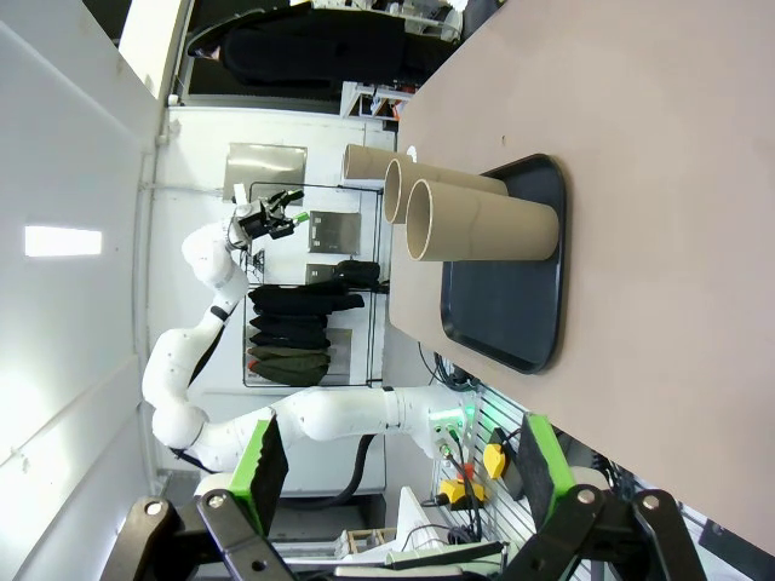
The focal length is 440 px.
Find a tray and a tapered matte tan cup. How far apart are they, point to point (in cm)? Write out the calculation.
Tray: at (499, 303), depth ≈ 60.2 cm
Tapered matte tan cup: at (455, 223), depth ≈ 41.9 cm
Offset across the image ≈ 11.7 cm
Depth offset = 60.2 - 41.9 = 18.3 cm
Straight-line distance = sqrt(offset across the image^2 + depth offset^2) = sqrt(11.7^2 + 18.3^2) = 21.7 cm
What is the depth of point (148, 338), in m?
3.89
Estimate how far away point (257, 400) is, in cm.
427.2
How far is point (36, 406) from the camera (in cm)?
185.1
